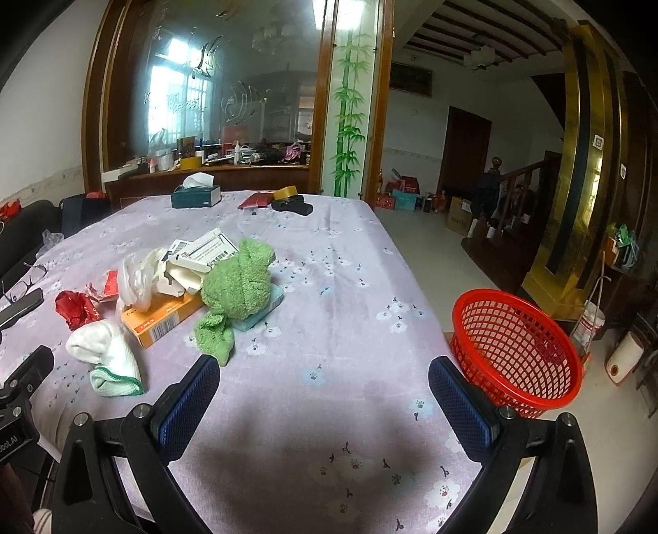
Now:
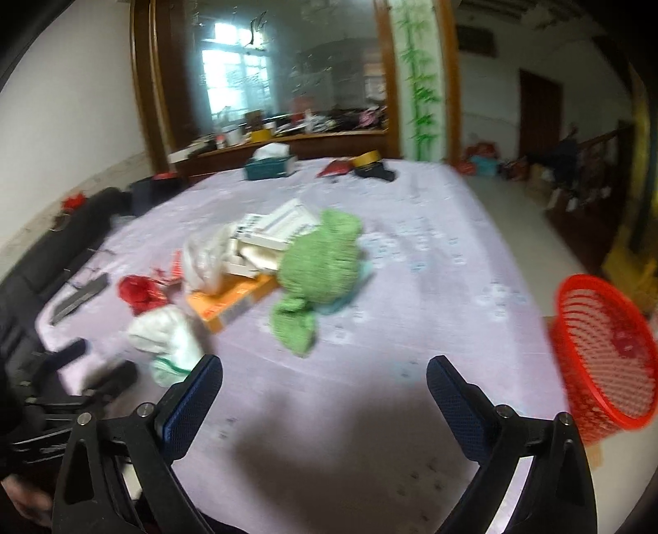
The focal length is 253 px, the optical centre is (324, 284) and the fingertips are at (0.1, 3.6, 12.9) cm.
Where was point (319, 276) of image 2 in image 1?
[235, 294]
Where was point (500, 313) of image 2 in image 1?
[401, 325]
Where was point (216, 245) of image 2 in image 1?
[148, 266]
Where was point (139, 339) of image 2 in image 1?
[79, 349]
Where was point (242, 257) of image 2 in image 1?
[170, 278]
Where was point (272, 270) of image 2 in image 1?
[196, 290]
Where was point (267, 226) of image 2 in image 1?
[192, 251]
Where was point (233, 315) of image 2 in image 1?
[161, 330]
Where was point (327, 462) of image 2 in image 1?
[255, 451]
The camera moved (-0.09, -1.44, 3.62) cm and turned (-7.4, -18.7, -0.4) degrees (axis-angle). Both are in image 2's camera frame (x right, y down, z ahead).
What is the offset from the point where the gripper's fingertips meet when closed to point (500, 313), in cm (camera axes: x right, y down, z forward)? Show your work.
Same point in image 1: (401, 325)
Lens distortion: too large to triangulate
Estimated depth ≈ 20.5 cm
Right of the camera ≈ 17.4 cm
Down from the camera ≈ 2.9 cm
Offset = (right, down, depth) - fingertips = (17.4, 2.9, 20.5) - (0.1, 3.6, 12.9) = (17.3, -0.7, 7.6) cm
If I closed now, would that point be between the fingertips? no
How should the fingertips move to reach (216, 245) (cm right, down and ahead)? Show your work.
Same point in image 1: (148, 266)
Lens distortion: too large to triangulate
Estimated depth ≈ 22.9 cm
Right of the camera ≈ -10.5 cm
Down from the camera ≈ -3.8 cm
Offset = (right, down, depth) - fingertips = (-10.5, -3.8, 22.9) - (0.1, 3.6, 12.9) = (-10.6, -7.4, 10.0) cm
If I closed now, would that point be between the fingertips? no
